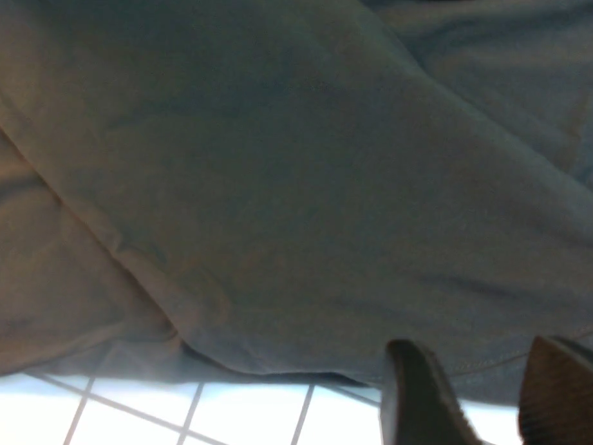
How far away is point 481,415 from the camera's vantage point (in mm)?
269

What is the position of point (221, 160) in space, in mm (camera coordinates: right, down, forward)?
(-38, -31, 295)

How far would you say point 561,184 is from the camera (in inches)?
11.74

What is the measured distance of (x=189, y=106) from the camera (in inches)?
11.85

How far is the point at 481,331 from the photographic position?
278mm

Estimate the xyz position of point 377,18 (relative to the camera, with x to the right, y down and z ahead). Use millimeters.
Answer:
(43, -108, 317)

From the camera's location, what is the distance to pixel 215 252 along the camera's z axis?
282mm

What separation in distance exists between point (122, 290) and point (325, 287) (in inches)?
3.83

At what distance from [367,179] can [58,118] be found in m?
0.161

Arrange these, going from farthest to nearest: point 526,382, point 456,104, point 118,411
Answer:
point 456,104, point 118,411, point 526,382

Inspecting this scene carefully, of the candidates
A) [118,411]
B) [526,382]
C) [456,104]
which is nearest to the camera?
[526,382]

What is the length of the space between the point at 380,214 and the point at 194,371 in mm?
117

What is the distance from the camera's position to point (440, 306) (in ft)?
0.920

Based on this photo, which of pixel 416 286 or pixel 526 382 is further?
pixel 416 286

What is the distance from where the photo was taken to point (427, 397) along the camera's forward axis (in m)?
0.089

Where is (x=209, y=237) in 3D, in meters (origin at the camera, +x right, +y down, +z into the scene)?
(-0.043, 0.008, 0.284)

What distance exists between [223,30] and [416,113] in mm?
110

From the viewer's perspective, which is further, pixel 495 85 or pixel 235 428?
pixel 495 85

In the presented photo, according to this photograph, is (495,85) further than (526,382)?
Yes

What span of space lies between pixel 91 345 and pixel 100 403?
27 mm

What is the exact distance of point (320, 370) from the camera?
269 millimetres

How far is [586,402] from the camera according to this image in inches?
3.57

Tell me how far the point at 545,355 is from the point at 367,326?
17.5cm
